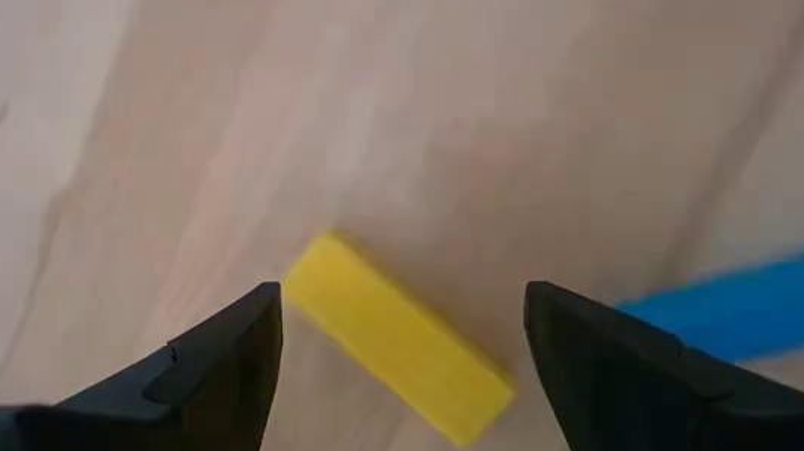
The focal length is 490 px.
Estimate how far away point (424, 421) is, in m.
0.157
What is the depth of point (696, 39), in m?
0.137
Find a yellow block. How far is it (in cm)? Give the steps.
Pixel: (395, 337)
Edges: (301, 258), (493, 420)
Apparent size = sqrt((493 - 301)^2 + (420 - 258)^2) = 251 px
Actual size: about 7.2 cm
Depth = focal length * actual size / apparent size = 490 * 7.2 / 251 = 14.1 cm
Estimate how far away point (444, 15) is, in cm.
14.9
